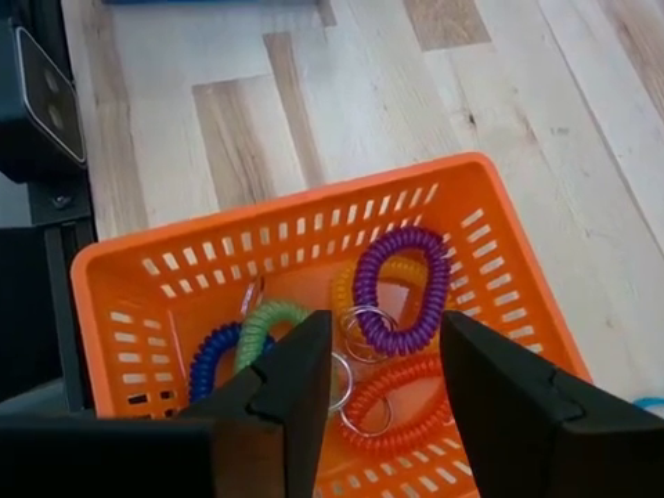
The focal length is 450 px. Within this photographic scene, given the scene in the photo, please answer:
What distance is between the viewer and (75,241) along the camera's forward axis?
0.204 m

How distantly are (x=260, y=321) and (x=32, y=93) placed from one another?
120 millimetres

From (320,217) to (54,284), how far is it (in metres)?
0.120

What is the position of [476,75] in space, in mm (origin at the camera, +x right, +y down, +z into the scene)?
(84, -101, 259)

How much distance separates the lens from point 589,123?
25.8cm

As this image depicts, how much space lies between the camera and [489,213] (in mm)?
174

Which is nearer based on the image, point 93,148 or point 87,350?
point 87,350

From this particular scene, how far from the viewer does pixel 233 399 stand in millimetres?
65

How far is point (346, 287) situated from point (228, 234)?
0.061 metres

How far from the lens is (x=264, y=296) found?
0.203 m

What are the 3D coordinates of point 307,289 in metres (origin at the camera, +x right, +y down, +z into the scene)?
(-0.011, 0.019, 0.207)

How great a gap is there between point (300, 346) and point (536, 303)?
0.111m

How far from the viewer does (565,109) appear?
0.259m

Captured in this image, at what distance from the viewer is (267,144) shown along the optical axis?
229 millimetres

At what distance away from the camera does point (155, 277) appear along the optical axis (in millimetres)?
169

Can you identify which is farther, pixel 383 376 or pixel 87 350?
pixel 383 376

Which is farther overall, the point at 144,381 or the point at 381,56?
the point at 381,56

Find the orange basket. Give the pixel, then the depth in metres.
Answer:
[109,277], 0.151 metres
